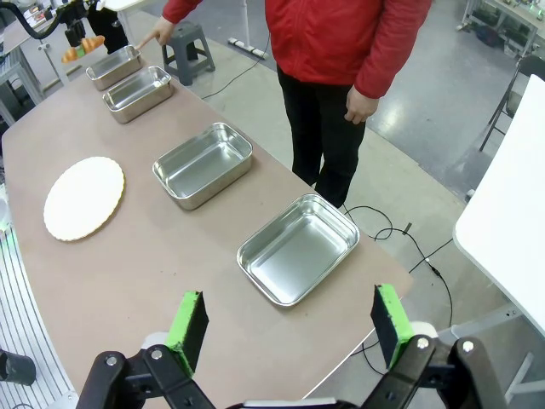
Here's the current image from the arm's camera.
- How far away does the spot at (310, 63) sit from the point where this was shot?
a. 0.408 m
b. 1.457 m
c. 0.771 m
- c. 0.771 m
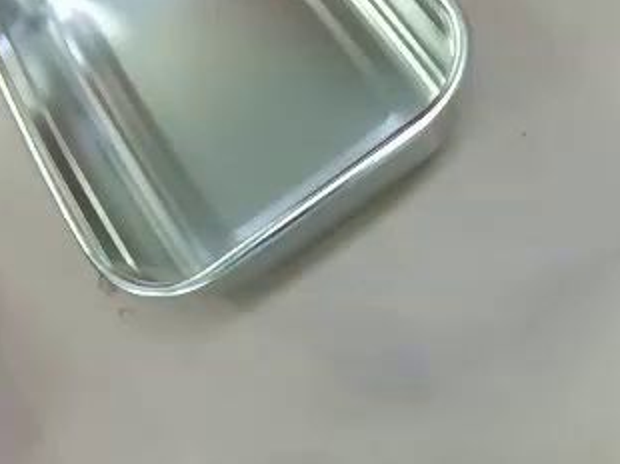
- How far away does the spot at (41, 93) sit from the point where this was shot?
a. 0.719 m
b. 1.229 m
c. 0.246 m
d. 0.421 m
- c. 0.246 m
